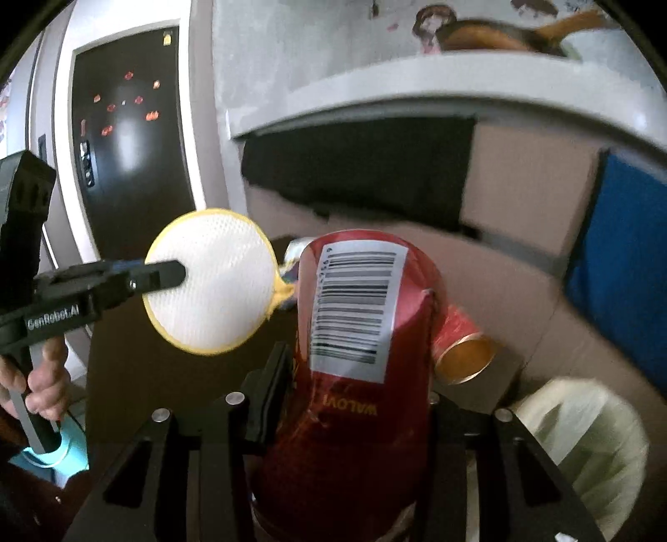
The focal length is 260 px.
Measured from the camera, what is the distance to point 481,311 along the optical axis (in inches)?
12.34

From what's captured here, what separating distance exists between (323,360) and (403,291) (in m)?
0.030

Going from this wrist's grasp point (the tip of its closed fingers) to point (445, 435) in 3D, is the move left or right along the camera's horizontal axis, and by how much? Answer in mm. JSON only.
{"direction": "right", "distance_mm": 31}

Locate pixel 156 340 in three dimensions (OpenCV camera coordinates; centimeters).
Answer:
(-27.5, 9.0, 32.6)

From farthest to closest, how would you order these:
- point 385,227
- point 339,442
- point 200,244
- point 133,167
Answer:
point 133,167 → point 385,227 → point 200,244 → point 339,442

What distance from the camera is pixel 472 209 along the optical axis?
27.5 cm

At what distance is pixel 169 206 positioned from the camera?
1796mm

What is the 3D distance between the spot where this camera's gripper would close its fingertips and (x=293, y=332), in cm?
22.0

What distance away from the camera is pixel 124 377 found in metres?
0.259

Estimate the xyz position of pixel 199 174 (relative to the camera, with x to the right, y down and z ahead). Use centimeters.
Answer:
(-51.1, -41.7, 83.6)

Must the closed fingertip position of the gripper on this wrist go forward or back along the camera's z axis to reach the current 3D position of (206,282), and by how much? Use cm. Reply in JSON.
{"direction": "forward", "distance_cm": 3.9}

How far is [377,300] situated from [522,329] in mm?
311

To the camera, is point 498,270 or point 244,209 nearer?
point 498,270

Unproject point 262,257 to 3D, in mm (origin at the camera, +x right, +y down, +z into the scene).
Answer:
(-54, -19, 193)

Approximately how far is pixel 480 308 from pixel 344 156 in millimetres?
311

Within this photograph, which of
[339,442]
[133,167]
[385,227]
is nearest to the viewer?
[339,442]

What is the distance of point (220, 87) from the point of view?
25.02 inches

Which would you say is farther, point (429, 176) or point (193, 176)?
point (193, 176)

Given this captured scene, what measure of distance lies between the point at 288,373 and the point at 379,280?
0.054m

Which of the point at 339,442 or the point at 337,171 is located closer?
the point at 339,442

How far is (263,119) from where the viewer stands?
1.742 ft

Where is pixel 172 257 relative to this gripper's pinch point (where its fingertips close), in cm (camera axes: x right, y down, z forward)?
(-11.0, -5.4, 2.1)

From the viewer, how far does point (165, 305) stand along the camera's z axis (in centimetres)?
15.2

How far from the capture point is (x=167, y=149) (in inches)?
62.04

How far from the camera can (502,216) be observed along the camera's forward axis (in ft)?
0.802

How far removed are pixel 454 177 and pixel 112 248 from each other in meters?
2.427

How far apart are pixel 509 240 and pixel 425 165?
0.141 metres
